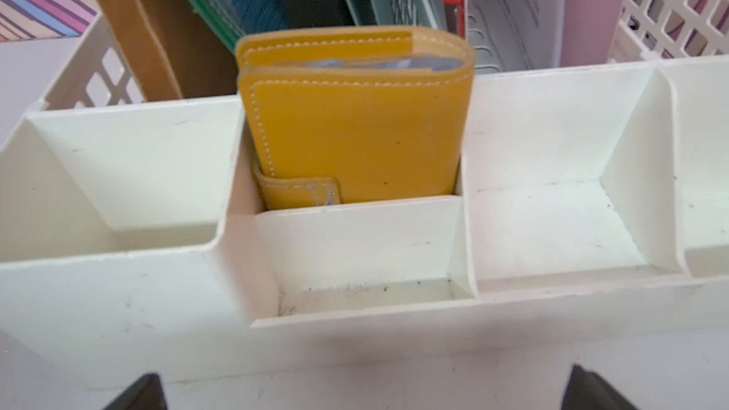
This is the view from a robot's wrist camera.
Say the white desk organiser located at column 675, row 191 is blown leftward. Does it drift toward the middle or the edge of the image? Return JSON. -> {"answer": "the middle"}
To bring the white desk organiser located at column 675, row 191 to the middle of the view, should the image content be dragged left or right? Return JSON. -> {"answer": "left"}
